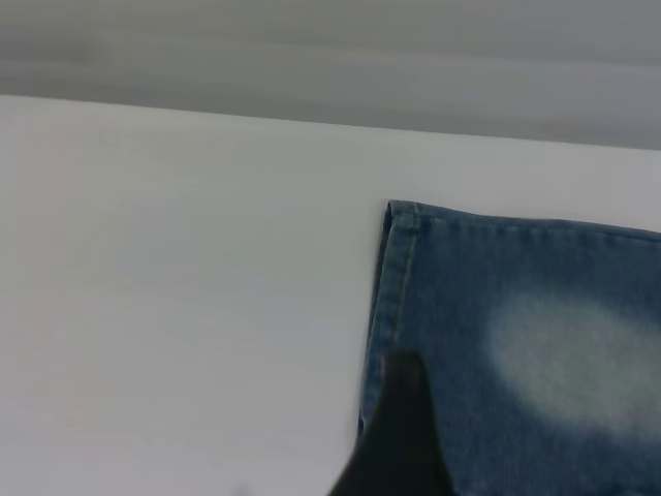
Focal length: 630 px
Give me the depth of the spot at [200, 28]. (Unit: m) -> 0.466 metres
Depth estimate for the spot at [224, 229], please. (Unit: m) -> 0.453 metres
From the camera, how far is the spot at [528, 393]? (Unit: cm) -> 41.6 centimetres
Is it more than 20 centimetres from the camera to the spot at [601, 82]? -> yes
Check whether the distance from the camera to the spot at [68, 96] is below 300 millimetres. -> no
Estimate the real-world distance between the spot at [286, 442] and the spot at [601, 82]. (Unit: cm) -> 37.5 centimetres
